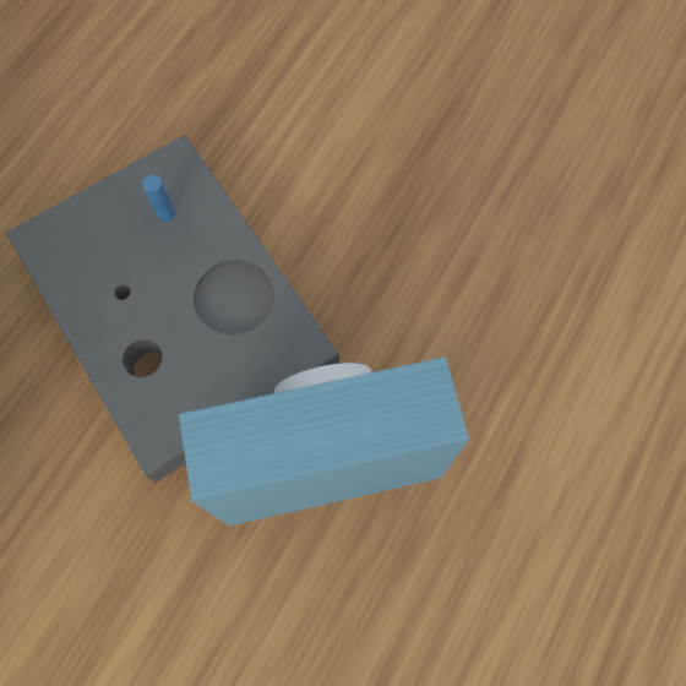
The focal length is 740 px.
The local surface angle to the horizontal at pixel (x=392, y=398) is 0 degrees.
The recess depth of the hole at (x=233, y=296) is 3 millimeters.
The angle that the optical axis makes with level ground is 71 degrees.
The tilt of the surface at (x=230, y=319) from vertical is 90 degrees.
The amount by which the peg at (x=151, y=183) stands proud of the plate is 24 millimeters.
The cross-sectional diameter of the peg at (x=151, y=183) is 7 millimeters.
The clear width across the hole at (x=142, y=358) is 15 millimeters.
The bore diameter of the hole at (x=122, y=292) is 7 millimeters.
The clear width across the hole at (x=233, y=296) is 32 millimeters.
